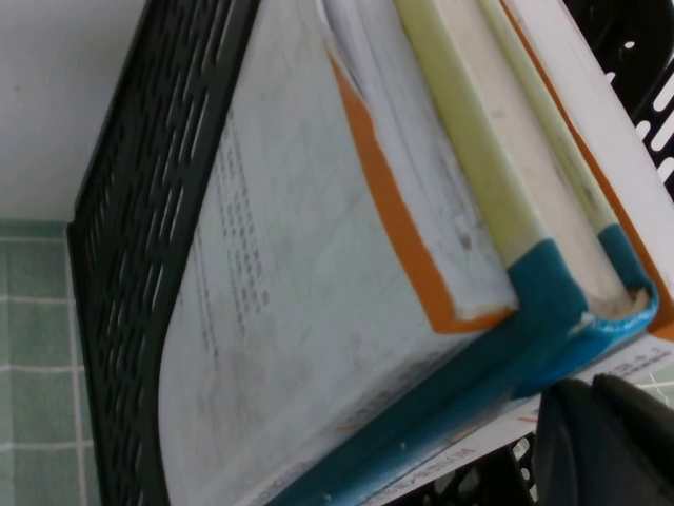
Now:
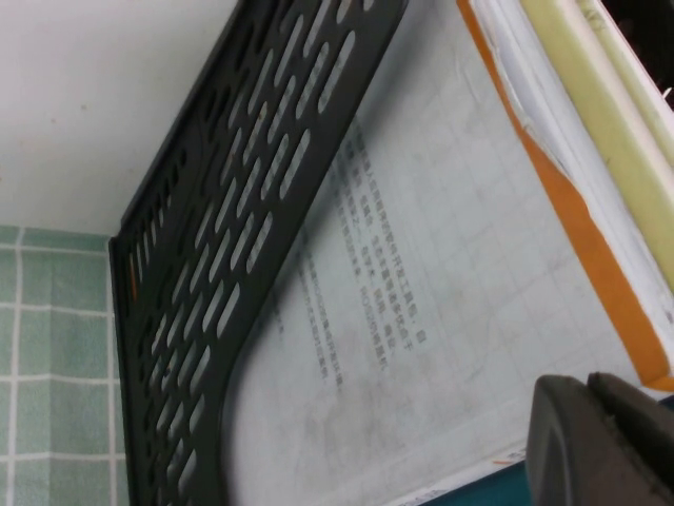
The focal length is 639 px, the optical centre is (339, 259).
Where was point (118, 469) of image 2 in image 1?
[86, 456]
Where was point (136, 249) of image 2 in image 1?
[89, 232]
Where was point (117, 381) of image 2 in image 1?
[81, 367]
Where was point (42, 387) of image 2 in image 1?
[3, 378]
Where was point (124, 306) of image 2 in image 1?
[84, 291]
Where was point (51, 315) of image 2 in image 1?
[8, 306]
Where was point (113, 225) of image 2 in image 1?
[67, 210]
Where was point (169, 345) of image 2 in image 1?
[118, 328]
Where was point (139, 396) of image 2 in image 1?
[101, 381]
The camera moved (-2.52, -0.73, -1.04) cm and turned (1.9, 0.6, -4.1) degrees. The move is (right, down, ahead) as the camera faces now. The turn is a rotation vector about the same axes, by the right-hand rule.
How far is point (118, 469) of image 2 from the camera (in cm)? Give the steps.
Match in image 1: (86, 456)
Lens distortion: small
Without the rotation = (86, 456) rotated by (-1.9, -0.6, 4.1) degrees = (61, 461)
Shift in x = 61 - 118 = -57 px
Pixels from centre = 61 - 339 = -278 px
Depth = (focal length * move right - pixels from centre * move ahead) / shift = (639 * (-2.52) - (-278) * (-1.04)) / (-57) = (-1610.28 - 289.12) / (-57) = -1899.4 / (-57) = 33.3 cm
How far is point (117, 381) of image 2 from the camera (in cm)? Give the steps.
Match in image 1: (81, 367)
Lens distortion: small
Without the rotation = (81, 367) rotated by (-1.9, -0.6, 4.1) degrees = (64, 370)
Shift in x = 64 - 117 = -53 px
Pixels from centre = 64 - 339 = -275 px
Depth = (focal length * move right - pixels from centre * move ahead) / shift = (639 * (-2.52) - (-275) * (-1.04)) / (-53) = (-1610.28 - 286) / (-53) = -1896.28 / (-53) = 35.8 cm
